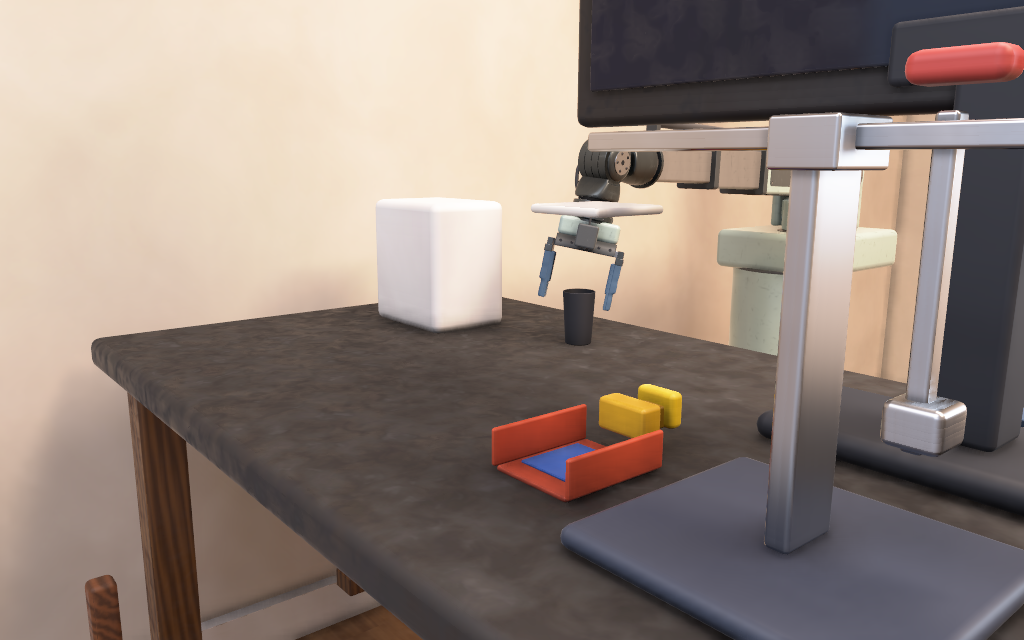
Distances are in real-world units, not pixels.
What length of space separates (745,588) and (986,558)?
184 millimetres

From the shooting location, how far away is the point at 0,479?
4.414 ft

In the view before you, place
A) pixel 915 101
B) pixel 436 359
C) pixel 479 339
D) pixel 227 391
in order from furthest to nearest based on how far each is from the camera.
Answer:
pixel 479 339
pixel 436 359
pixel 227 391
pixel 915 101

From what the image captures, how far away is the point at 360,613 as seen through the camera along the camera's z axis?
182.8cm

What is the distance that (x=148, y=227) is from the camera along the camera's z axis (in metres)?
1.43

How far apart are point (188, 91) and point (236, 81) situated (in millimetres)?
93

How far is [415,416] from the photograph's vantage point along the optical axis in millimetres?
912

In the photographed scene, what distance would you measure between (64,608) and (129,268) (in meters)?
0.63

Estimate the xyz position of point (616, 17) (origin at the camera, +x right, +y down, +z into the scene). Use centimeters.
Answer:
(13.2, -38.3, 100.1)

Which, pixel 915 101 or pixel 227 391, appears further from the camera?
pixel 227 391

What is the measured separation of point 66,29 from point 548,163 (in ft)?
3.60

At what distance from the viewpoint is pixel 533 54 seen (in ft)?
6.34

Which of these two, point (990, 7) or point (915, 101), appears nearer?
point (990, 7)

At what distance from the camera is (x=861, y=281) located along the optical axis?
3.17m

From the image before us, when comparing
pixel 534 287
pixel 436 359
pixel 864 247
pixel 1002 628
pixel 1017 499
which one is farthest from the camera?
pixel 534 287

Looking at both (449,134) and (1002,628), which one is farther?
(449,134)

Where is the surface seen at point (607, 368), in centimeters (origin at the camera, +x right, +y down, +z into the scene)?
(13.6, 6.9, 112.5)

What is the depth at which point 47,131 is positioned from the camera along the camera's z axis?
1.31m

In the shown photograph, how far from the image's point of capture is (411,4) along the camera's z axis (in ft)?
5.58

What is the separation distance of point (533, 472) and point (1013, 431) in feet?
1.48

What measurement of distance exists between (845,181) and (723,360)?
26.59 inches

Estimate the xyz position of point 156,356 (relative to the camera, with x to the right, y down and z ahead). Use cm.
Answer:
(-53.2, 5.5, 118.2)

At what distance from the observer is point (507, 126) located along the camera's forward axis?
1917 mm
